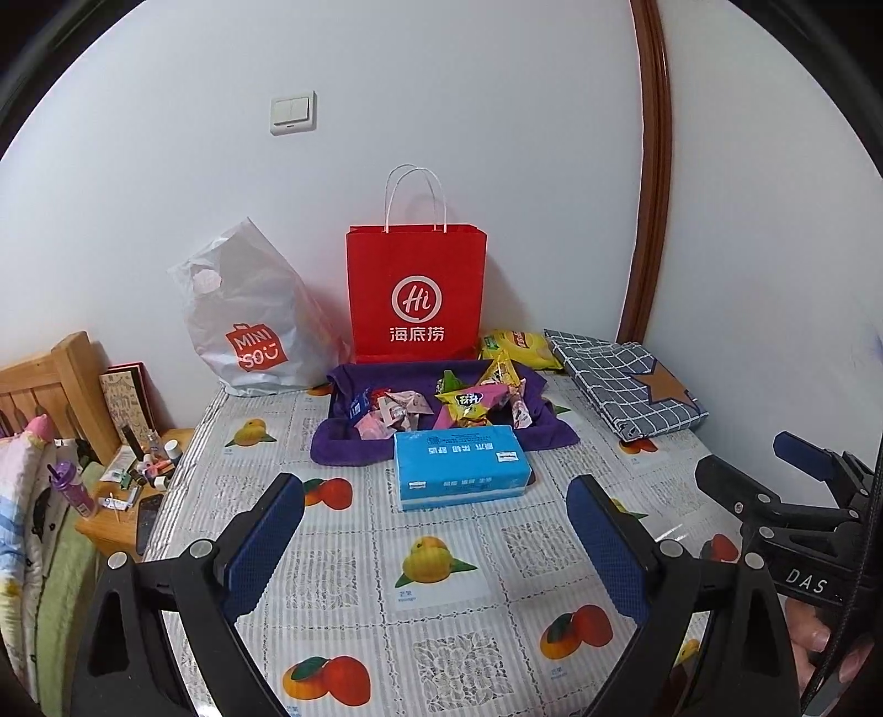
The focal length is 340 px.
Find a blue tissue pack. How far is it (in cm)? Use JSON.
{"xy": [452, 466], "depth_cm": 37.5}
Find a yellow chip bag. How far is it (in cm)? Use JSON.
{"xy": [528, 349], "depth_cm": 67.9}
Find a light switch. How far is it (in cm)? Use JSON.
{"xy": [290, 113], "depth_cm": 43.7}
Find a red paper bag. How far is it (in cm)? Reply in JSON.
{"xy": [415, 277], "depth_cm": 54.1}
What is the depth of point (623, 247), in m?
0.699
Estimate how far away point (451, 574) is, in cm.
31.4
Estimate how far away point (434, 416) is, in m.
0.538
